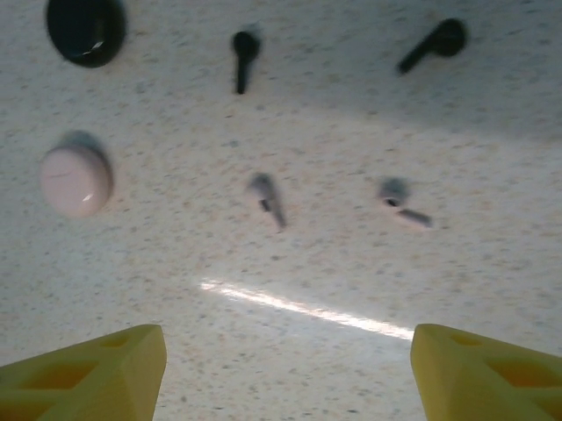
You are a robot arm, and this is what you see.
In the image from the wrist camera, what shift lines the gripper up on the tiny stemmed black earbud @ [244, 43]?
Left 2.3 cm, up 7.3 cm

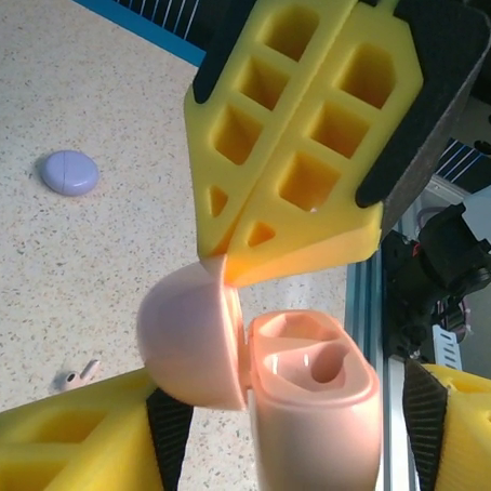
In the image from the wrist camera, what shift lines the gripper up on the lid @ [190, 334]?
Left 1.8 cm, up 2.6 cm

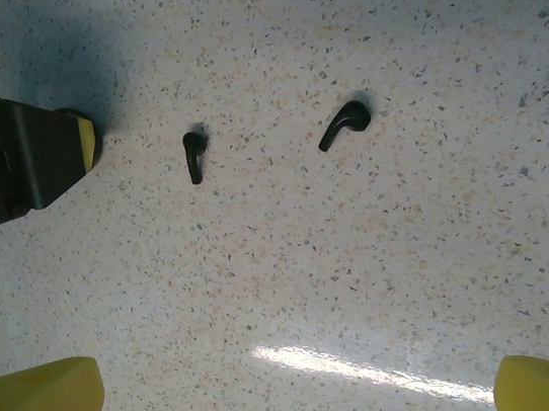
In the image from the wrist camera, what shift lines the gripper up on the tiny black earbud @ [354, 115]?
Right 3.0 cm, up 3.5 cm

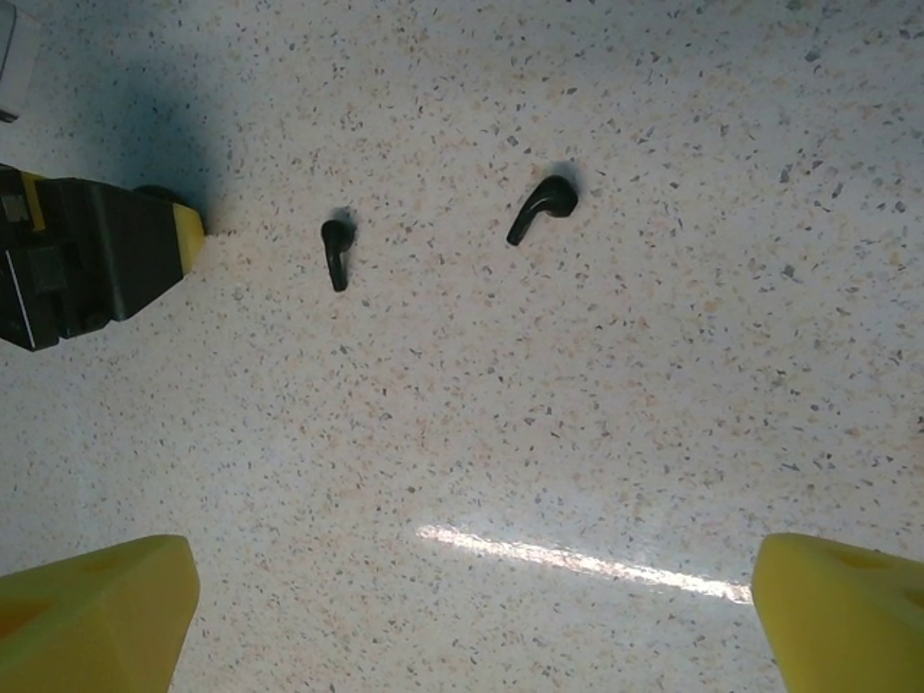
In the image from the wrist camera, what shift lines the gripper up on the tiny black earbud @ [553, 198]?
Right 3.1 cm, up 3.1 cm

